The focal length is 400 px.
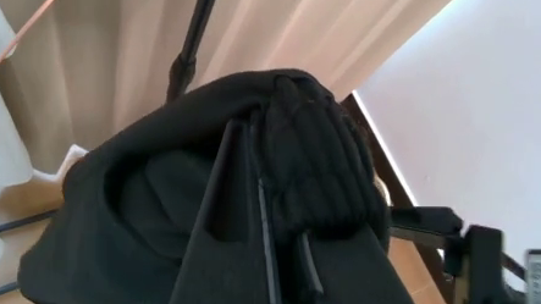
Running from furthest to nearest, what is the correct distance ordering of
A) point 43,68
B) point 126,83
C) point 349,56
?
point 349,56 > point 126,83 > point 43,68

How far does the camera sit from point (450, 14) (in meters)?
1.238

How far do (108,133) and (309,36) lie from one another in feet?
2.053

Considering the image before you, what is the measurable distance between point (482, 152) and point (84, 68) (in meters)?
1.137

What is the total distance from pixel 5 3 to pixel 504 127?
1235 millimetres

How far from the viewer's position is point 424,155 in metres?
1.427

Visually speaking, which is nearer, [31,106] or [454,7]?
[31,106]

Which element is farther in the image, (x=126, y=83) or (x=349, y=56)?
(x=349, y=56)

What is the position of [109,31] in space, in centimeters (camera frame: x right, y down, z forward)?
(-30.1, -22.8, 71.6)

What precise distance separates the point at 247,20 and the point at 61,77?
0.446 meters

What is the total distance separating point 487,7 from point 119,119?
1068mm

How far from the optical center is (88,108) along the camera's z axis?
989 millimetres

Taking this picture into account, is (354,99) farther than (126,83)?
Yes

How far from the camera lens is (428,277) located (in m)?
1.494

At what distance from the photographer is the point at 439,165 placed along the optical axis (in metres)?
1.387

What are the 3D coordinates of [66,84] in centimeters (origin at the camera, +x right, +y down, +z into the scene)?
(-48.3, -16.0, 90.3)

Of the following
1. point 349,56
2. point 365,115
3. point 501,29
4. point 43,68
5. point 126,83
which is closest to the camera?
point 43,68

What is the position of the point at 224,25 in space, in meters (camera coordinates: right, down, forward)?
(-0.095, -0.265, 0.811)

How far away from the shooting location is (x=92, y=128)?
1093 millimetres

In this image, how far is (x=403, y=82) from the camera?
1.437 meters

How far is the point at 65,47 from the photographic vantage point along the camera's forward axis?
77.5 cm

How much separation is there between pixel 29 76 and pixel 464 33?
1167 mm

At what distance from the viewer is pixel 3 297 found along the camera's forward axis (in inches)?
39.12
